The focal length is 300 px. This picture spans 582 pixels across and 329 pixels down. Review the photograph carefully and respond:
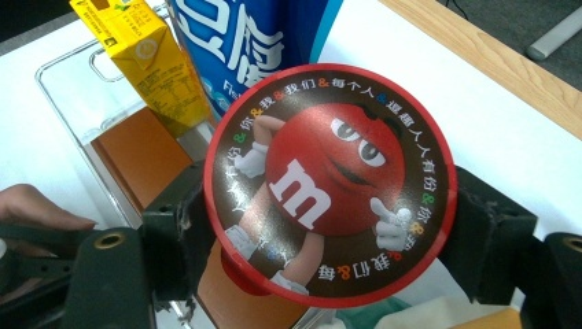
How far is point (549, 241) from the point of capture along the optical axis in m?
0.062

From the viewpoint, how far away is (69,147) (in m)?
0.279

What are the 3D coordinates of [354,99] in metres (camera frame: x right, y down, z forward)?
(0.018, -0.018, 0.083)

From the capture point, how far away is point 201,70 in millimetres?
168

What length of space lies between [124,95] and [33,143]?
93mm

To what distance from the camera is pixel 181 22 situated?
152 mm

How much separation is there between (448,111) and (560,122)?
0.414 ft

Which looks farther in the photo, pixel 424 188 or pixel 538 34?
pixel 538 34

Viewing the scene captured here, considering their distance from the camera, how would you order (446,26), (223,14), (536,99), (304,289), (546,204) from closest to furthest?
(304,289)
(223,14)
(546,204)
(536,99)
(446,26)

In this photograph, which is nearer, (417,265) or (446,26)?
(417,265)

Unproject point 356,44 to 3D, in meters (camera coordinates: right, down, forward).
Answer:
(0.072, -0.132, 0.328)

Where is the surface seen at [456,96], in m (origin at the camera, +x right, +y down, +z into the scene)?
(0.166, -0.068, 0.298)

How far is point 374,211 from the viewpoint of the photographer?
7.6 cm

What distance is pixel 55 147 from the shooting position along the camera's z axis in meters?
0.279

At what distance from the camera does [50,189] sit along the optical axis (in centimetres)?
26.2

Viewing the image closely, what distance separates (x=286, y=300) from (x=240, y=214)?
0.368ft

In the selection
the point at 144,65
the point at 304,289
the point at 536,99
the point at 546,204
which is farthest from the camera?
the point at 536,99

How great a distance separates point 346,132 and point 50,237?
6.97 inches

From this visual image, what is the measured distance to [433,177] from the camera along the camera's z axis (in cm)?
7.8

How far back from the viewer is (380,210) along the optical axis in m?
0.076

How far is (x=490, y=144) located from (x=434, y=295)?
150mm

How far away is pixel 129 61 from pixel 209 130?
0.340 feet
